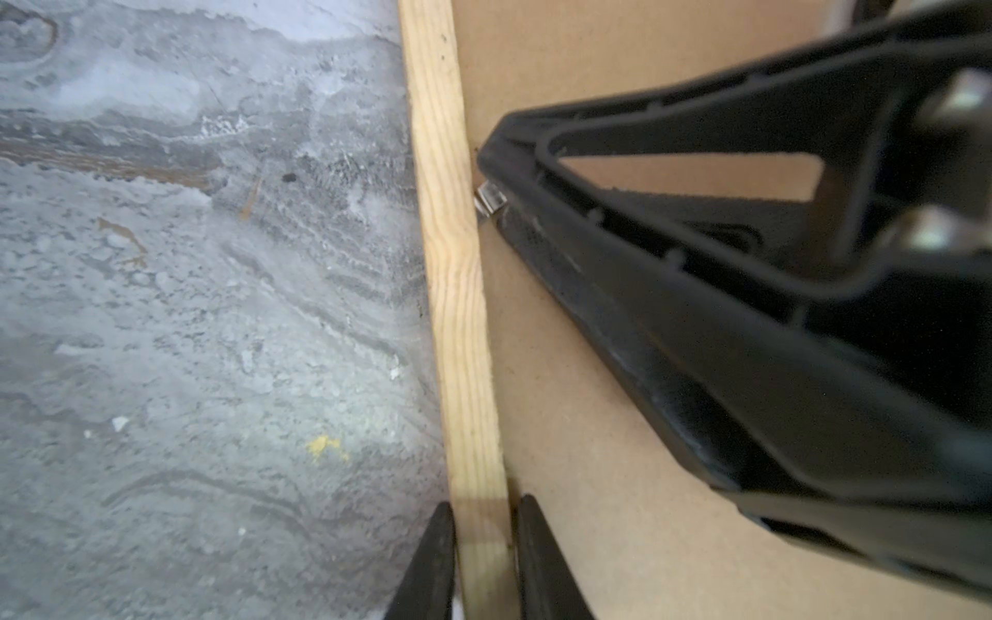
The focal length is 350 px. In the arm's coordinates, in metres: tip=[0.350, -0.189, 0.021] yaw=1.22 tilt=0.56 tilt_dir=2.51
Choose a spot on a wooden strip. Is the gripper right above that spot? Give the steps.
Wooden strip: pixel (442, 160)
Going straight down, the gripper lands at: (483, 519)
Error right in the image ≈ -0.011 m
Error up in the image ≈ 0.092 m
Image right, in the arm's axes = (cos(yaw), sin(yaw)) = (cos(1.22), sin(1.22)) = (0.344, 0.939)
Image up, in the arm's axes = (-sin(yaw), cos(yaw)) = (-0.939, 0.344)
Move = error right * image right + error up * image up = -0.011 * (0.344, 0.939) + 0.092 * (-0.939, 0.344) = (-0.090, 0.021) m
Goal = tip + move = (0.350, -0.189) + (-0.090, 0.021) = (0.260, -0.168) m
Length of the move = sqrt((-0.090)^2 + 0.021^2) = 0.092 m
Lined up (within 0.02 m)? 0.092 >= 0.02, so no
